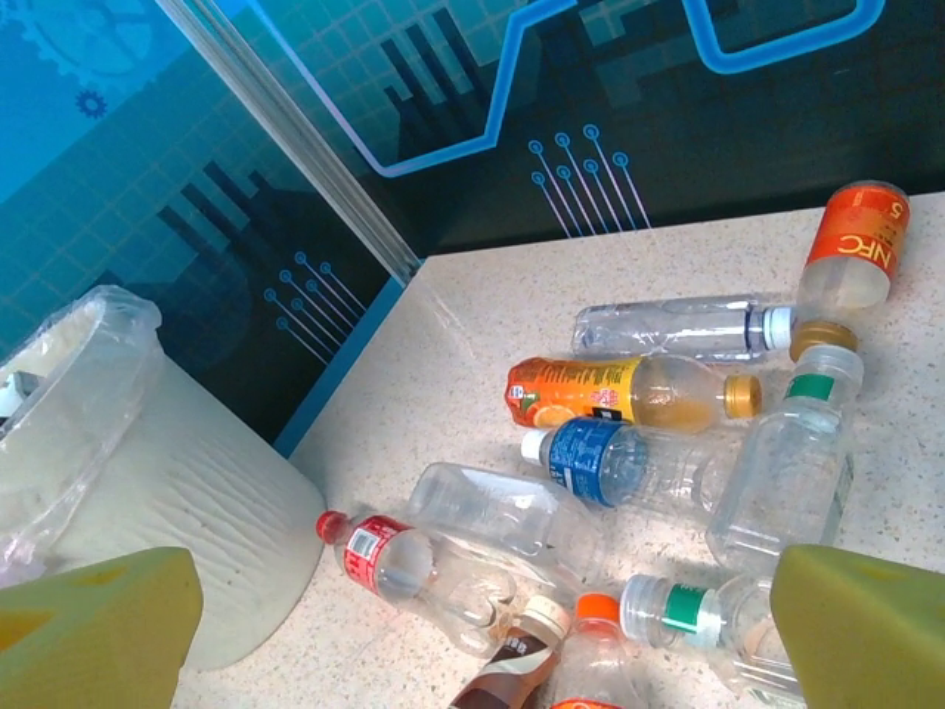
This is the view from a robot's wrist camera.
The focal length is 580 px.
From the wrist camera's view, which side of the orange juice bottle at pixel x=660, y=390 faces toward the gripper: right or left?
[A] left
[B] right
[A]
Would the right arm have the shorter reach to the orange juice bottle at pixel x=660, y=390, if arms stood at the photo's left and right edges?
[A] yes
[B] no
[A]
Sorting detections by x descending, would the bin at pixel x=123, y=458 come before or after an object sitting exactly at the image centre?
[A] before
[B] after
[B]
